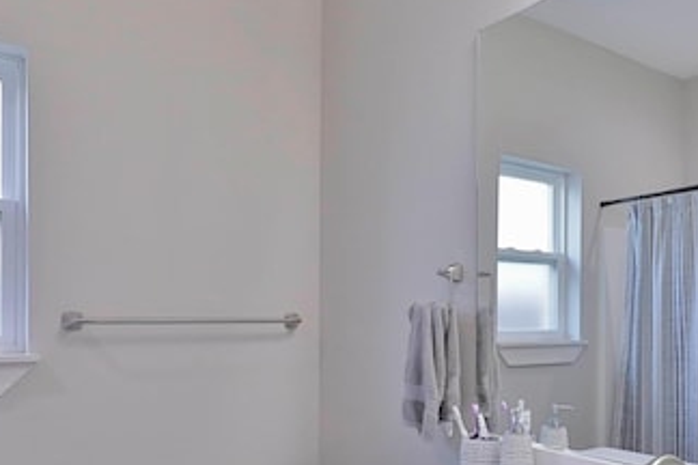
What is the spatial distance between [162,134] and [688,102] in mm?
1487

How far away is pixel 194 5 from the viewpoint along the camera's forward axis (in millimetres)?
2133

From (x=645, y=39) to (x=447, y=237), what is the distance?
2.20 ft

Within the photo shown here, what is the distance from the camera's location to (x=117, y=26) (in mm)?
2018

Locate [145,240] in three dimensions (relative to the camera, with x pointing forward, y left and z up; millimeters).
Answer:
(1972, 588, -36)

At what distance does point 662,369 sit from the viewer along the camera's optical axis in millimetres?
1119

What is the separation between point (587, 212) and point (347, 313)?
3.19 ft

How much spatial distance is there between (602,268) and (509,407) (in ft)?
1.35

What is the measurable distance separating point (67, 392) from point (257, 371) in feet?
1.79

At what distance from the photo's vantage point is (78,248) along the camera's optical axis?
1.88 metres

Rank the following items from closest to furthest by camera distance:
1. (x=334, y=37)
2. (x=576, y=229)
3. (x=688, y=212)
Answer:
(x=688, y=212)
(x=576, y=229)
(x=334, y=37)

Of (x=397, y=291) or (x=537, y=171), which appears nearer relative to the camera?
(x=537, y=171)

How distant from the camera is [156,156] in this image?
6.62 feet

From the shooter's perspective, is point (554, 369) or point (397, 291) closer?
point (554, 369)

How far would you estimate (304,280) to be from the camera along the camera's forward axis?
221 cm

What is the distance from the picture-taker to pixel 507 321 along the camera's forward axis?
1.45 m

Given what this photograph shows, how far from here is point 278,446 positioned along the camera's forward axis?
6.88 feet

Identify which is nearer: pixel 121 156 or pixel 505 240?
pixel 505 240

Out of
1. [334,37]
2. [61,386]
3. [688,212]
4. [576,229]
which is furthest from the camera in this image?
[334,37]

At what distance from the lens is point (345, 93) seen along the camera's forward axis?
216 centimetres

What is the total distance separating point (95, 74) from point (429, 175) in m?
1.00

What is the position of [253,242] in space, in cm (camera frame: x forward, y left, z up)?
(213, 30, -4)

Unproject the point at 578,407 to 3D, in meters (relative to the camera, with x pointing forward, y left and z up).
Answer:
(1.27, -0.50, -0.38)
